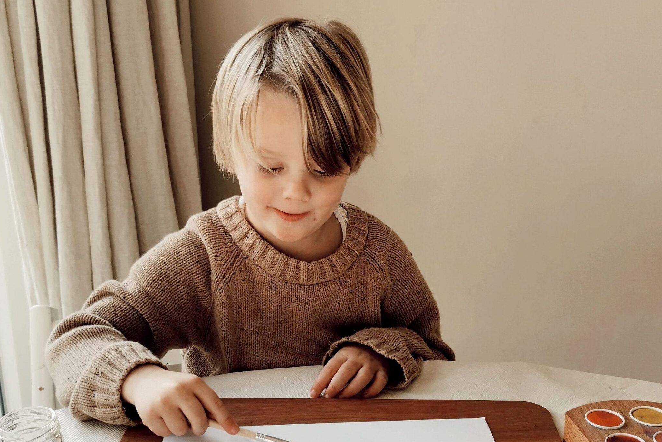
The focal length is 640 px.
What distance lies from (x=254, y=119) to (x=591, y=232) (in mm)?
949

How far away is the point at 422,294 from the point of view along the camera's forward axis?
0.98 metres

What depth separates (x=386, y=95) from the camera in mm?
1484

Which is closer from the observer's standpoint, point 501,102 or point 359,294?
point 359,294

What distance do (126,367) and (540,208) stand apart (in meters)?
1.04

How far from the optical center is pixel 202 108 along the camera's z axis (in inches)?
64.0

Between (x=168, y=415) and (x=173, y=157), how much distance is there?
914mm

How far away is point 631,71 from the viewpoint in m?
1.31

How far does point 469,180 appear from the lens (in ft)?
4.86

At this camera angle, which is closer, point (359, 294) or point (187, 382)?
point (187, 382)

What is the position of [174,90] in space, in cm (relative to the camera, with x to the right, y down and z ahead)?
(-35, -29, 142)

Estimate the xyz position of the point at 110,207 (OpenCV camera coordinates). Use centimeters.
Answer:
(-46, -3, 133)

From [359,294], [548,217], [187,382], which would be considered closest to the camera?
[187,382]

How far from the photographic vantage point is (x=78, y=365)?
735 mm

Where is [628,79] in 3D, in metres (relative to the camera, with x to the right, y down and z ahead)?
(0.61, -0.29, 1.32)

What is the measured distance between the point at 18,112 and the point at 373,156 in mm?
677

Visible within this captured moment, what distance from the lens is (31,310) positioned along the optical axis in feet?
4.34

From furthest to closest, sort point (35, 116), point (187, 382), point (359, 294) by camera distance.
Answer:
point (35, 116) → point (359, 294) → point (187, 382)

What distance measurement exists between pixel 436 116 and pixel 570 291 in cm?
51

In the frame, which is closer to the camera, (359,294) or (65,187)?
(359,294)

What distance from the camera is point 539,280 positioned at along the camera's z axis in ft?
4.88

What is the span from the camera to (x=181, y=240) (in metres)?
0.89

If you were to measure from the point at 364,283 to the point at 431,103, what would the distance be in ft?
2.18
